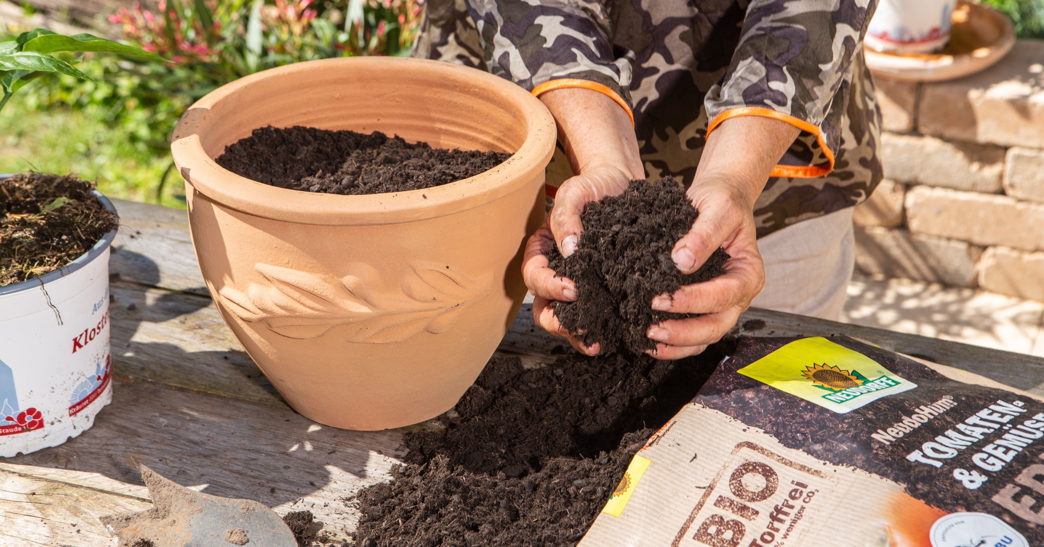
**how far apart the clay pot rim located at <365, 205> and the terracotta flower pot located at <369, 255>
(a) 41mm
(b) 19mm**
(a)

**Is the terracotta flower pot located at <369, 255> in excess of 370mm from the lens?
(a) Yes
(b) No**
(a)

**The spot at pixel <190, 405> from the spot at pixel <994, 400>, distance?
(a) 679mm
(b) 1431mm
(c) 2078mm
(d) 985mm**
(a)

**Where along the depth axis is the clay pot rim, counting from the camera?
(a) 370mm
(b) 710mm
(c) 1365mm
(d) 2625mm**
(b)

